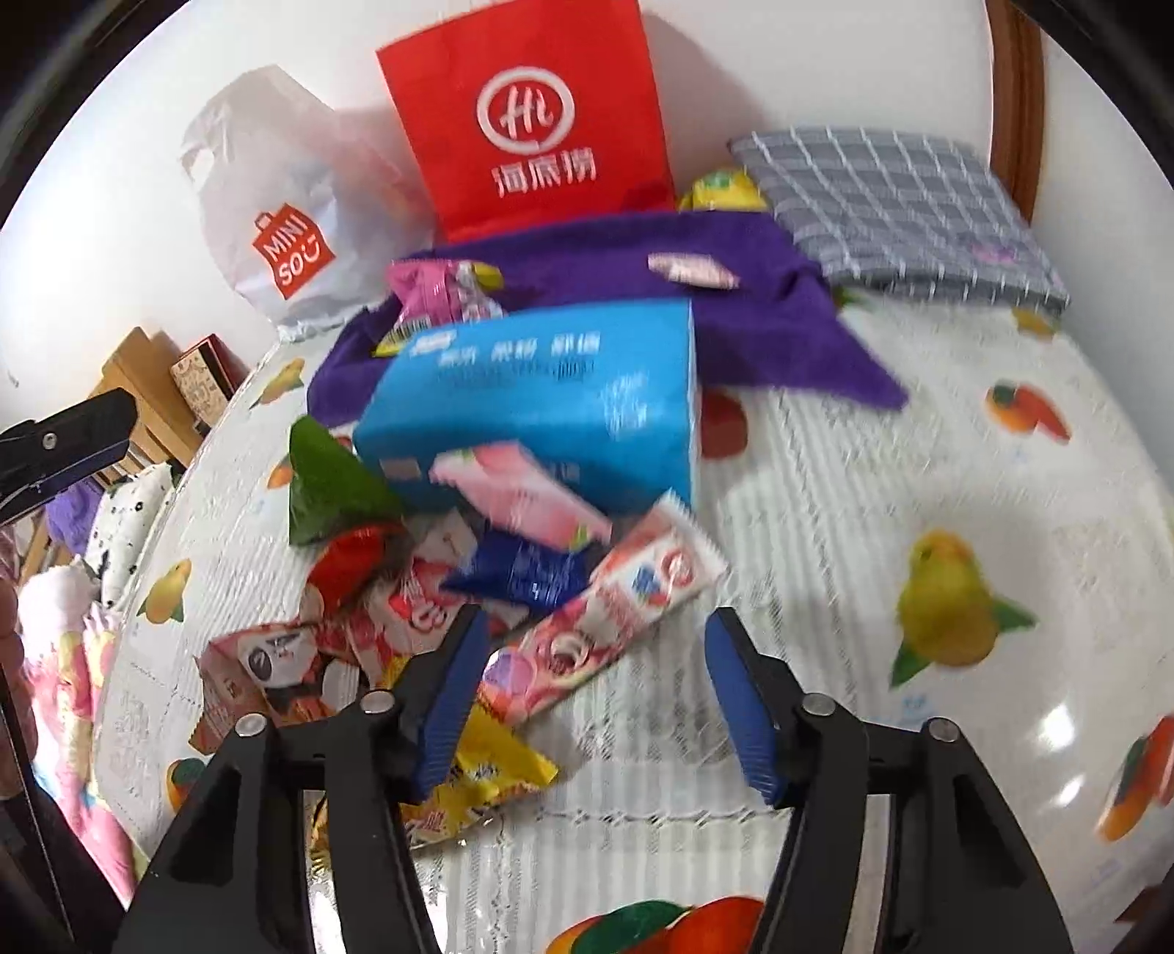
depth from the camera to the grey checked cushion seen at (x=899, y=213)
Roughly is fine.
29 cm
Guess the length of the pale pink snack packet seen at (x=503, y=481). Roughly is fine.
5 cm
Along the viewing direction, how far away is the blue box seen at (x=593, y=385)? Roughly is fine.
17 cm
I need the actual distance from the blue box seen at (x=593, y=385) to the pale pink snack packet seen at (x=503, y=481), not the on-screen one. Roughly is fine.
6 cm
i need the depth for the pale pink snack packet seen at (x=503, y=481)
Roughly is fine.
13 cm
